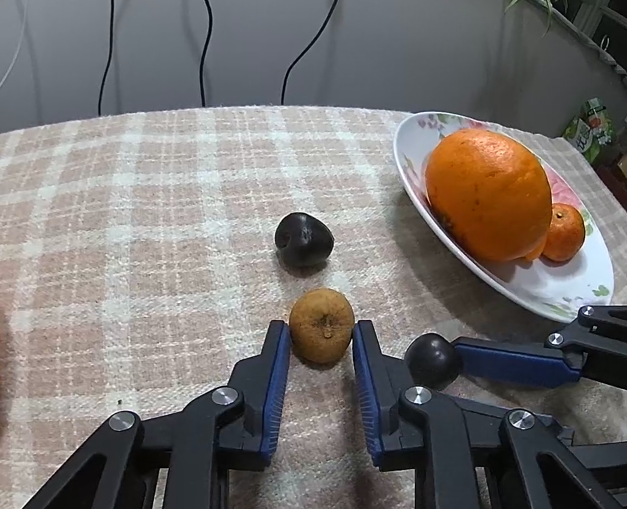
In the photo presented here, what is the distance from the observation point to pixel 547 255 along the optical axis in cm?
19.1

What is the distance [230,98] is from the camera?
0.41 meters

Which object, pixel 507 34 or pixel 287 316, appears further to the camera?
pixel 507 34

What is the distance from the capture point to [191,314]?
13.1cm

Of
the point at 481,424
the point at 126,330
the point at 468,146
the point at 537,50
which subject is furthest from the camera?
the point at 537,50

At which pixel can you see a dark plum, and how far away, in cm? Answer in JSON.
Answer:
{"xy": [303, 237], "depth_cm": 14.6}

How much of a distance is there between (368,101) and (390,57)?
0.261 feet

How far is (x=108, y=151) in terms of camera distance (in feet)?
0.56

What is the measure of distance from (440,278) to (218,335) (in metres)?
0.12

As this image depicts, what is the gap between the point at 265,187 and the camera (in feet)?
0.61

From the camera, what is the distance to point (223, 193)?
0.17 m

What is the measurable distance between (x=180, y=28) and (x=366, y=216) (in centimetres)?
32.0

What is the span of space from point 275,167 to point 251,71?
0.27m

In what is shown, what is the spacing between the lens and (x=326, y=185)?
0.651ft

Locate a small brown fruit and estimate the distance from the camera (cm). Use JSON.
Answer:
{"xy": [322, 325], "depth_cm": 12.0}

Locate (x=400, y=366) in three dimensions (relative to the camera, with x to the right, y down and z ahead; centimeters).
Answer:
(2.5, 3.3, 9.5)

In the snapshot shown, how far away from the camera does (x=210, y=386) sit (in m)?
0.12

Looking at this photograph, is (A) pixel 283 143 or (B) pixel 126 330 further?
(A) pixel 283 143

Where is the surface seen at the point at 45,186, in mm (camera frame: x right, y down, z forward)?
(-152, -37, 147)
